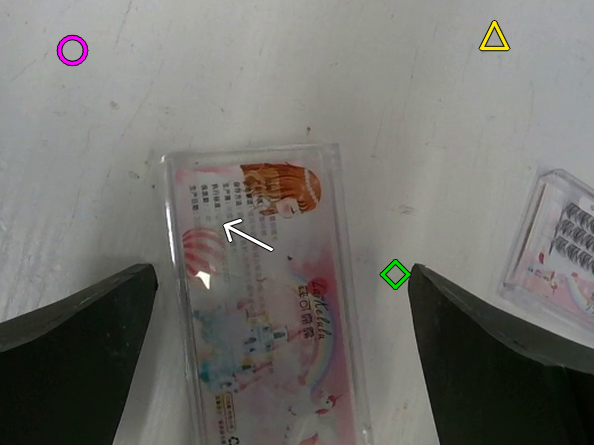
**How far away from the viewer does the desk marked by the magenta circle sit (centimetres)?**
15 cm.

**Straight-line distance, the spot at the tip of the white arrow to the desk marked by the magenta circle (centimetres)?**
8 cm.

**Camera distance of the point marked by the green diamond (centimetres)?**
18 cm.

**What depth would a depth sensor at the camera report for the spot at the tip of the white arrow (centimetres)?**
16 cm.

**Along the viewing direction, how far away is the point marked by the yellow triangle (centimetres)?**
20 cm.

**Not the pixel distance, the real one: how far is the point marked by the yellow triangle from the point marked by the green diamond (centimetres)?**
12 cm.

